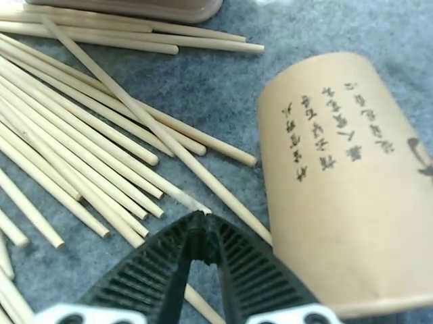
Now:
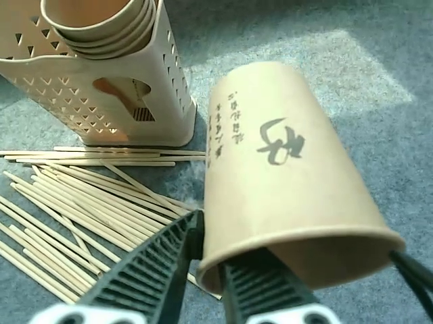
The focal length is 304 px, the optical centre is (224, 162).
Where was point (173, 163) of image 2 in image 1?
[175, 49]
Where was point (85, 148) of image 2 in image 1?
[24, 6]
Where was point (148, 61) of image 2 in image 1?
out of view
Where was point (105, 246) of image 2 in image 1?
[17, 181]
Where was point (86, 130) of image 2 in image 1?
out of view
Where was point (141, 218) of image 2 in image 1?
[92, 138]
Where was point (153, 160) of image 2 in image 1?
[140, 39]
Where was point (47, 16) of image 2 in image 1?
out of view
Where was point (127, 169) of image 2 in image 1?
[90, 49]
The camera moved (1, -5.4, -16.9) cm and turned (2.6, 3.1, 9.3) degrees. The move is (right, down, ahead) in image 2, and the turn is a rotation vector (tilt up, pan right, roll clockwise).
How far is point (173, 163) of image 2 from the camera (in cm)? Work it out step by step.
Match in image 1: (175, 49)
Lens distortion: small
Without the rotation = (175, 49) rotated by (-2.6, -3.1, -9.3) degrees = (142, 74)
Shift in y = 74 - 163 = -89 px
Pixels from centre = 74 - 162 = -88 px
Depth = (focal length · move down - pixels from centre · move ahead) / shift = (304 · (-5.4) - (-88) · (-16.9)) / (-89) = (-1641.6 - 1487.2) / (-89) = -3128.8 / (-89) = 35.2 cm
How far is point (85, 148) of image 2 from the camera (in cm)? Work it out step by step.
Match in image 1: (24, 6)
Lens distortion: small
Without the rotation = (24, 6) rotated by (-2.6, -3.1, -9.3) degrees = (-18, 53)
Shift in x = -18 - 85 = -103 px
Pixels from centre = -18 - 224 = -242 px
Depth = (focal length · move right - pixels from centre · move ahead) / shift = (304 · 1 - (-242) · (-16.9)) / (-103) = (304 - 4089.8) / (-103) = -3785.8 / (-103) = 36.8 cm
